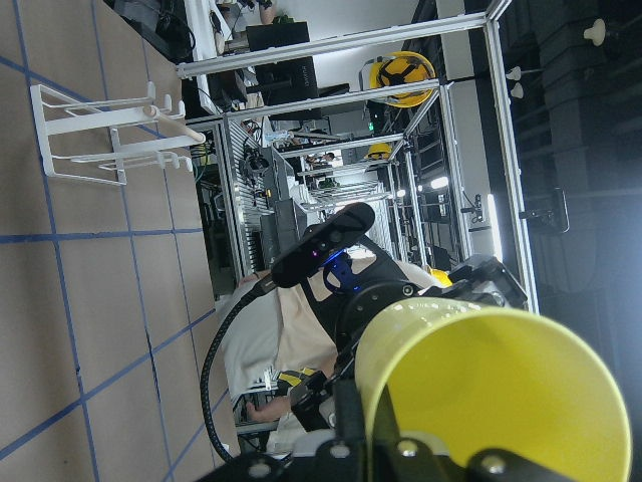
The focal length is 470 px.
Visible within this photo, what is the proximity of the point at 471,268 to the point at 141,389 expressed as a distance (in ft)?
2.567

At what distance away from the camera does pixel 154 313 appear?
3.181 ft

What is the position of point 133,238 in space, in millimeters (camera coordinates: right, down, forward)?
(-378, -9, 927)

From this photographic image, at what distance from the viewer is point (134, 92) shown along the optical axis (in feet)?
3.382

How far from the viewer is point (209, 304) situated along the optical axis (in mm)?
1339

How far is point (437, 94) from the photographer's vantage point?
2011mm

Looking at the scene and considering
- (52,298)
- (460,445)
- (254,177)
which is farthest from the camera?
(254,177)

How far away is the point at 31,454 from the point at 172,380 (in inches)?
17.62

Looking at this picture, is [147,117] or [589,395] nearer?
[589,395]

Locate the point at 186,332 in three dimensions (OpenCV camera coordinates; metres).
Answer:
(-0.334, 0.218, 1.130)

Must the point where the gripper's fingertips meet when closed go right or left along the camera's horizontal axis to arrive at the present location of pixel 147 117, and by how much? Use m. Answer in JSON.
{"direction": "left", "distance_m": 0.262}

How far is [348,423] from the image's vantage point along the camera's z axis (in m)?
0.129

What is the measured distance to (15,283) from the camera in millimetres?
579

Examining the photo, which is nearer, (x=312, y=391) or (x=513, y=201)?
(x=312, y=391)

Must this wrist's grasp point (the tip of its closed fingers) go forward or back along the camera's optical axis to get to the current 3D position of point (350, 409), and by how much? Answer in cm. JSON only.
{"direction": "back", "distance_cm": 2.4}

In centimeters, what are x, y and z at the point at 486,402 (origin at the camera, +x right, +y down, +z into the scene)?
(6.9, 6.7, 19.7)

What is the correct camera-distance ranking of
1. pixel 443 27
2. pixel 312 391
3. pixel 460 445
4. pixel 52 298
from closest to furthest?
pixel 460 445, pixel 312 391, pixel 52 298, pixel 443 27

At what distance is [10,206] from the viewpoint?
0.589 m

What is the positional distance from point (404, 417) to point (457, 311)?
0.083m

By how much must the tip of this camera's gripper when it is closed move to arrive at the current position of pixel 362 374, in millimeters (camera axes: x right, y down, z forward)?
(1, -13, -4)

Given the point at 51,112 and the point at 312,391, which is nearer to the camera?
the point at 312,391

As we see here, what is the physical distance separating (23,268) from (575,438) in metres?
0.645

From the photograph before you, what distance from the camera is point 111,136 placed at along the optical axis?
888 mm

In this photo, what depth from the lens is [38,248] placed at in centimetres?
63.2

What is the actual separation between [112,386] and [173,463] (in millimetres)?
282

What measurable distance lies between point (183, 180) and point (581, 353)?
4.038 ft

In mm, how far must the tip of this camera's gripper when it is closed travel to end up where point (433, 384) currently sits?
62
